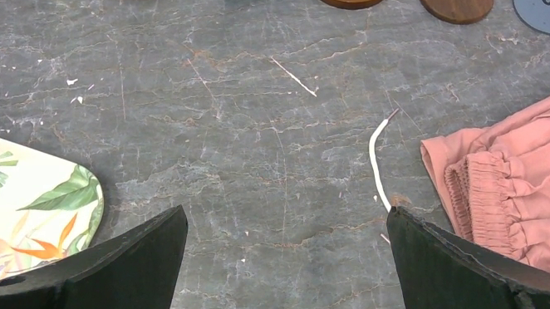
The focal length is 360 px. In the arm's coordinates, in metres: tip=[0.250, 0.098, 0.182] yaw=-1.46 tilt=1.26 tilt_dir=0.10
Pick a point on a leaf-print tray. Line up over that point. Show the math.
Leaf-print tray: pixel (21, 198)
Spot straight below the gripper: (283, 266)
Gap right in the image ~ -0.237 m
Gap up in the image ~ 0.058 m
Image right, in the arm's axes = (cos(yaw), sin(yaw)) = (cos(-1.46), sin(-1.46)) = (0.111, -0.994)
Image up, in the arm's axes = (-sin(yaw), cos(yaw)) = (0.994, 0.111)
Move = gap right * image right + gap up * image up = -0.237 * (0.111, -0.994) + 0.058 * (0.994, 0.111) = (0.031, 0.242) m
Target = tip + move = (0.250, 0.098) + (0.031, 0.242) = (0.281, 0.340) m
Distance to move = sqrt(0.031**2 + 0.242**2) = 0.244 m
Lined up before the move (within 0.02 m)? 0.244 >= 0.02, so no
